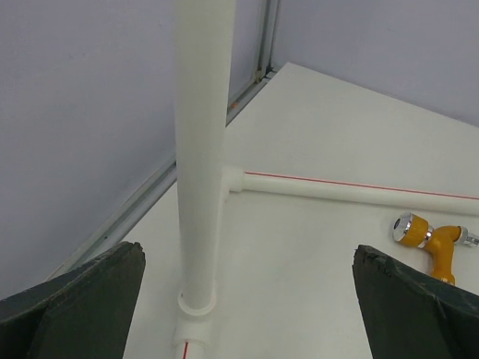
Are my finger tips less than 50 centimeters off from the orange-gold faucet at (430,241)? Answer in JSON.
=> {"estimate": true}
